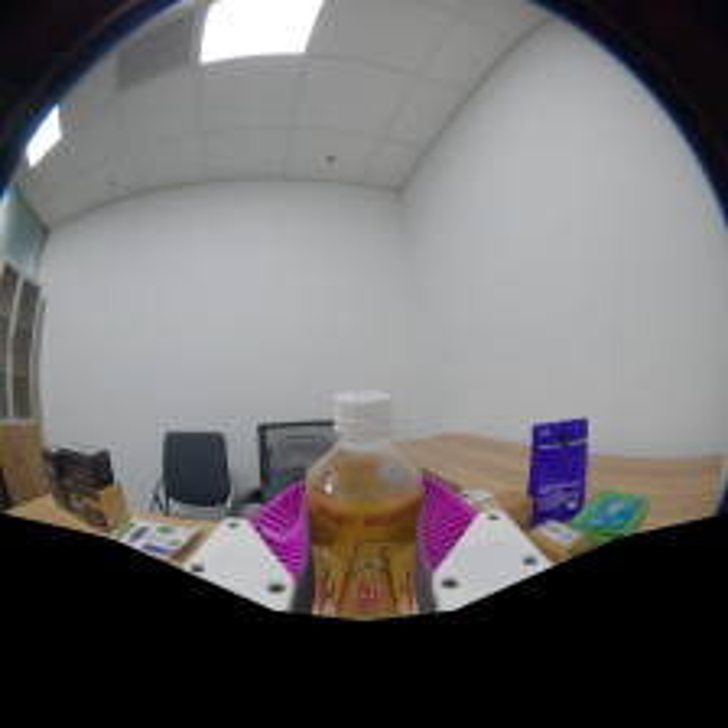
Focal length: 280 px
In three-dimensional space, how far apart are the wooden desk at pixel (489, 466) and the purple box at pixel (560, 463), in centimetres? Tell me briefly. Just about 46 cm.
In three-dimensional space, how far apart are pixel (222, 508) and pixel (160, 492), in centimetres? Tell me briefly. Just about 41 cm.
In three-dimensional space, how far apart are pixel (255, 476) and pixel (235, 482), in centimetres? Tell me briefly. Just about 13 cm.
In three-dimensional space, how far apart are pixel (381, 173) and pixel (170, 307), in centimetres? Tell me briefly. Just about 175 cm.
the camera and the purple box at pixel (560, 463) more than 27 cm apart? Yes
